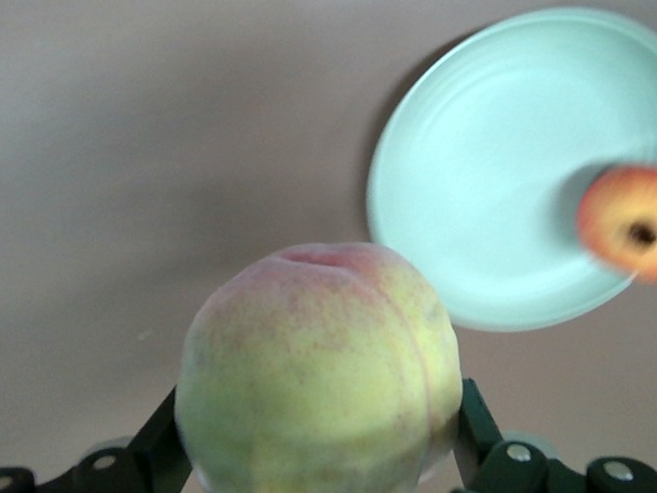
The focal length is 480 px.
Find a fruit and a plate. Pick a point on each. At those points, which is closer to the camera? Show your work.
Fruit: pixel (318, 396), depth ≈ 10.3 cm
Plate: pixel (552, 96), depth ≈ 31.6 cm
Compare the depths: 10.3 < 31.6
Answer: fruit
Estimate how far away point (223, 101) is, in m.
0.312
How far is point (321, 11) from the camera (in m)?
0.293
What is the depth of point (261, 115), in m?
0.317
